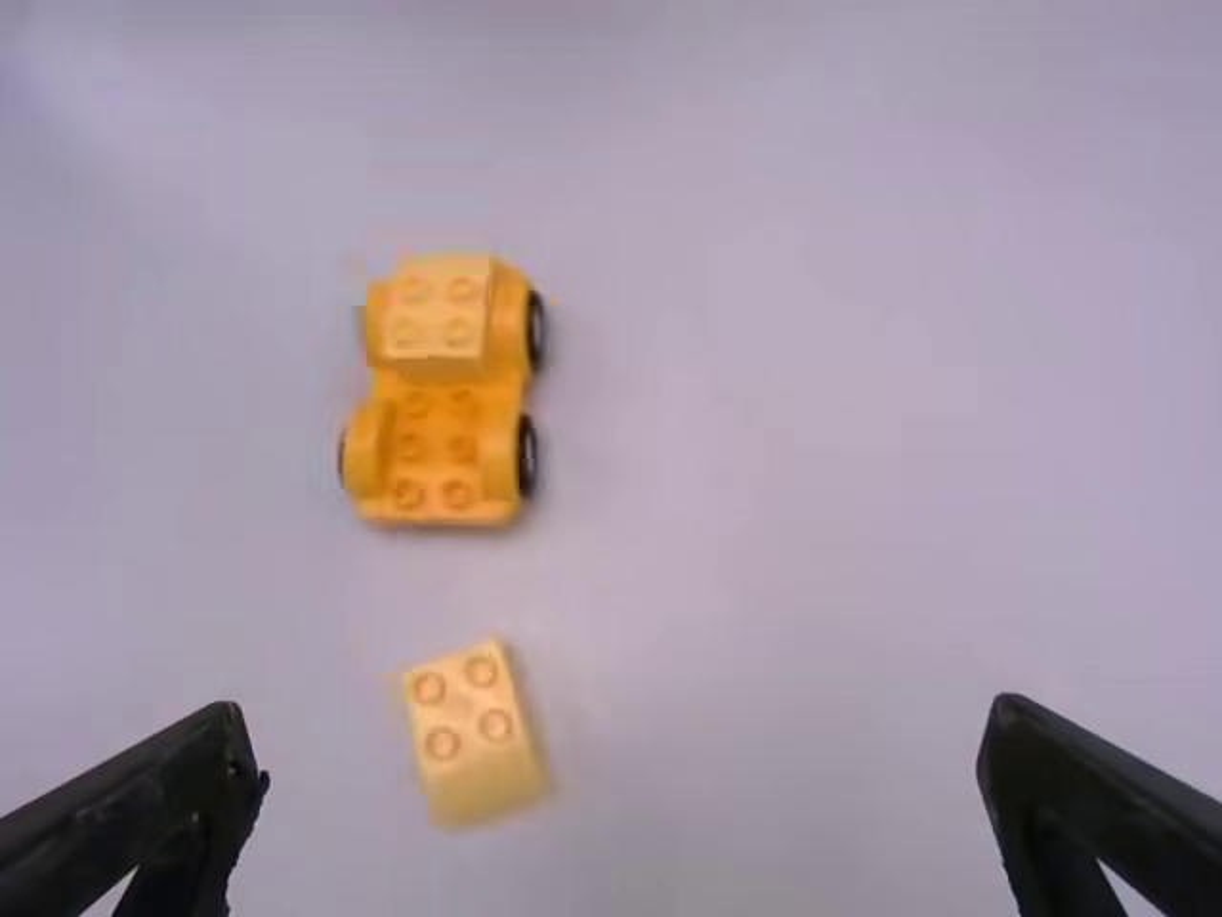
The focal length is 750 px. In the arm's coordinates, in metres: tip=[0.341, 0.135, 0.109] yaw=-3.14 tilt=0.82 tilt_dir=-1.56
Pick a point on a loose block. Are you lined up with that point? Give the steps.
Loose block: pixel (474, 742)
Going straight down, the gripper lands at: (626, 752)
Gap right in the picture ≈ -0.044 m
Gap up in the picture ≈ 0.003 m
Picture right, in the arm's axes = (cos(yaw), sin(yaw)) = (cos(-3.14), sin(-3.14)) = (-1.000, -0.002)
Picture up, in the arm's axes = (-sin(yaw), cos(yaw)) = (0.002, -1.000)
Move = gap right × picture right + gap up × picture up = -0.044 × (-1.000, -0.002) + 0.003 × (0.002, -1.000) = (0.044, -0.003) m
Goal = tip + move = (0.341, 0.135) + (0.044, -0.003) = (0.385, 0.132) m
Distance to move = √(0.044² + (-0.003)²) = 0.044 m
Lined up (within 0.02 m)? 0.044 ≥ 0.02, so no
